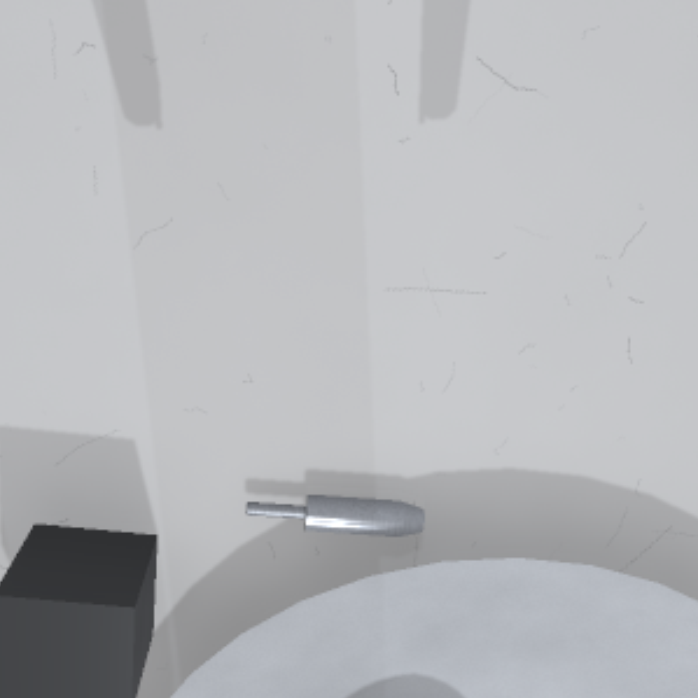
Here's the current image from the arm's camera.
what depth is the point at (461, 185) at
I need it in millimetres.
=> Close to 230 millimetres.
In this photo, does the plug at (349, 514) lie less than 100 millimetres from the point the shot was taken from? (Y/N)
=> N
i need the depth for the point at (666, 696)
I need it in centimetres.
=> Close to 27.6 centimetres.
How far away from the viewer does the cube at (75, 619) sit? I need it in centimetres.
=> 22.4 centimetres from the camera.
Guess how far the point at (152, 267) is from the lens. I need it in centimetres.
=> Estimated at 23.3 centimetres.
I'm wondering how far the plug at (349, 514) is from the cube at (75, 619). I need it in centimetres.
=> Roughly 8.1 centimetres in a straight line.
